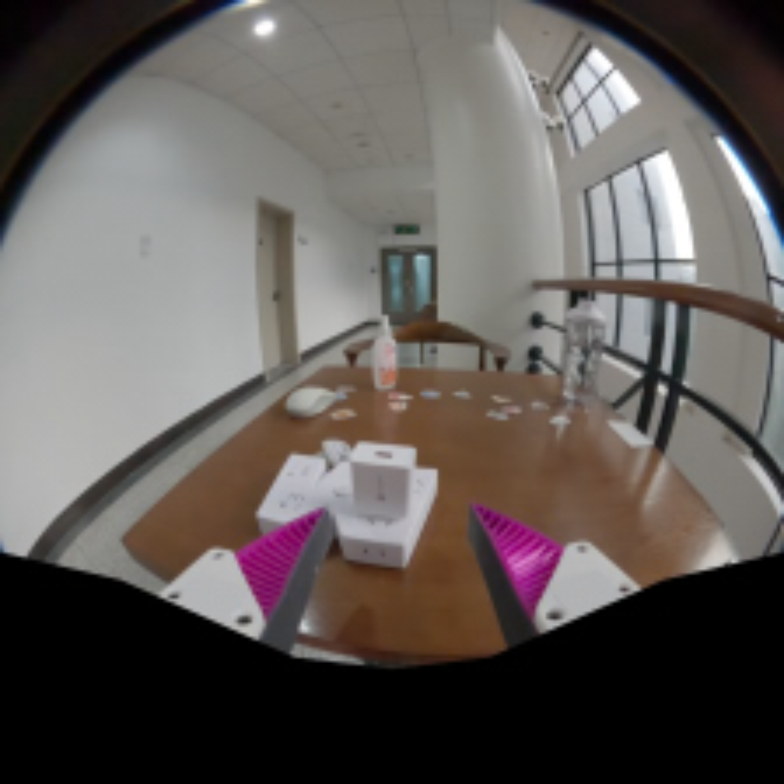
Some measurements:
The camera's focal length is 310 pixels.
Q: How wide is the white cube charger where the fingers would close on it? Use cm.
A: 4.0 cm
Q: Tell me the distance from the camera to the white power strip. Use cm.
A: 22.0 cm
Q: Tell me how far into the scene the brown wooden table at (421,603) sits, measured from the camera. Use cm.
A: 17.4 cm
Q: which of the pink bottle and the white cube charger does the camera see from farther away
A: the pink bottle
